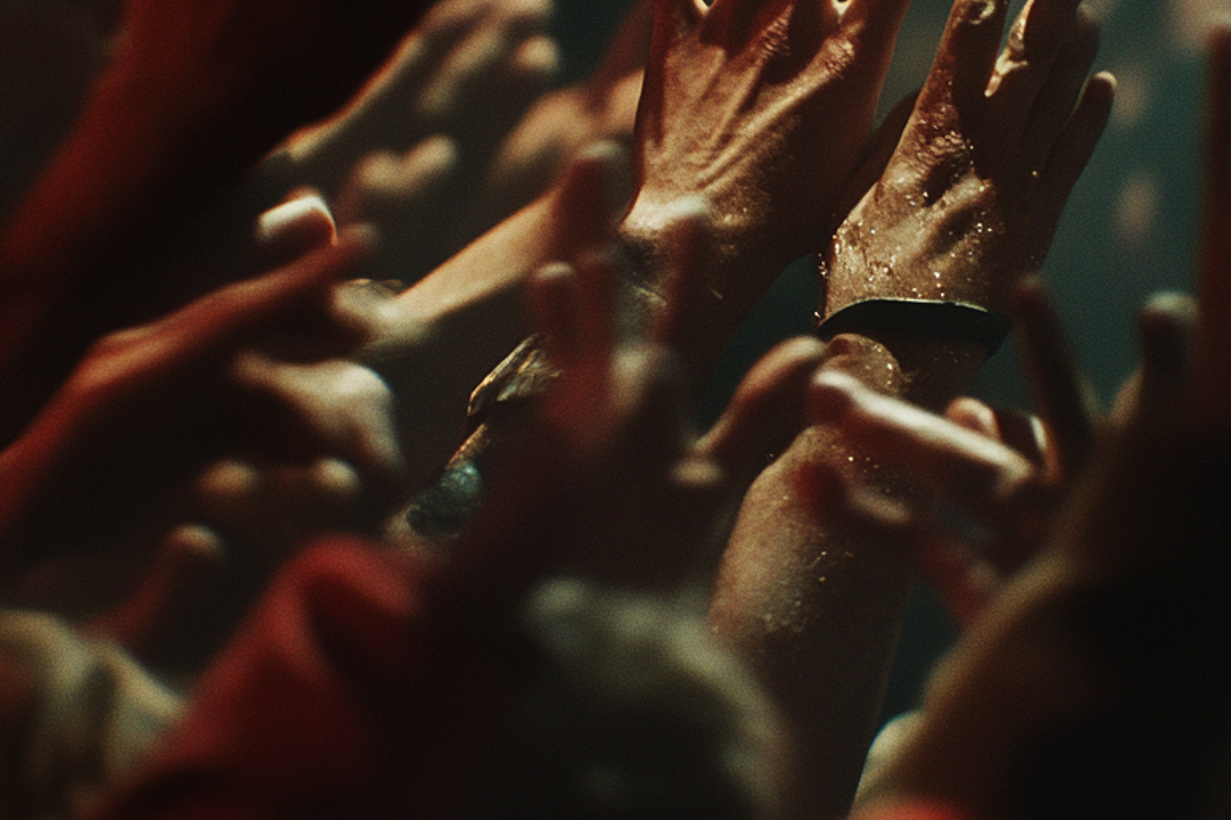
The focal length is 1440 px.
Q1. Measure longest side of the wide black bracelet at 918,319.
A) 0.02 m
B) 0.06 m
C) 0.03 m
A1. B) 0.06 m

